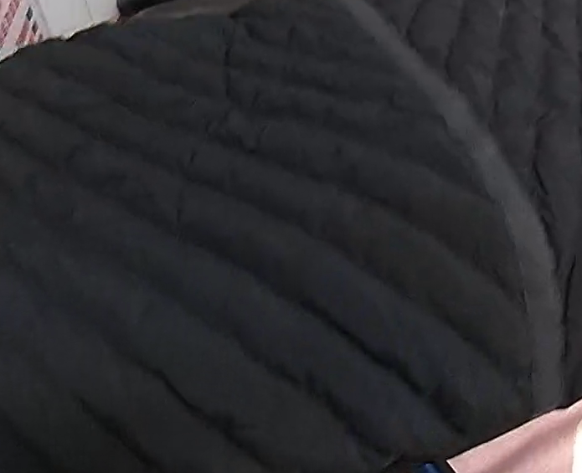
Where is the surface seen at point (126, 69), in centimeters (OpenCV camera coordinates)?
(-8.1, -8.8, 24.7)

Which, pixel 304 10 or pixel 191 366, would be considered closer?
pixel 191 366

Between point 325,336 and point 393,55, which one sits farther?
point 393,55

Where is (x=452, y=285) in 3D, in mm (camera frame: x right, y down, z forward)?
(56, 15, 171)

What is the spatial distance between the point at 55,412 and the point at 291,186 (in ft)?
0.384

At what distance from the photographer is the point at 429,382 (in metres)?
0.164

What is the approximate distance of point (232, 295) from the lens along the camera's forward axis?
0.171m

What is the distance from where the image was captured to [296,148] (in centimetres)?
20.3

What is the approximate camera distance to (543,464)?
0.295m

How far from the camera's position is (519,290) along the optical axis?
0.566 ft

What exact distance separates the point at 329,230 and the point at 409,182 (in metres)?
0.036

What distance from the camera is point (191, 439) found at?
0.504 feet

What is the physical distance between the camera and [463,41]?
0.793ft

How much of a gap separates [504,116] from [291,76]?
0.098 metres

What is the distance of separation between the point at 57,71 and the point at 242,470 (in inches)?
8.89

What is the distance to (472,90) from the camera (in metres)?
0.218

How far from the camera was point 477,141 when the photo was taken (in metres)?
0.198

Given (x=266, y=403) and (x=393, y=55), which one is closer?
(x=266, y=403)

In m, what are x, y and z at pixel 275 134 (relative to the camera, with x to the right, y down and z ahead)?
(-0.006, -0.042, 0.209)

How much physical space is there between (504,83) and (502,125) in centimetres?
3.2

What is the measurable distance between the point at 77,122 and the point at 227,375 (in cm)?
14.8
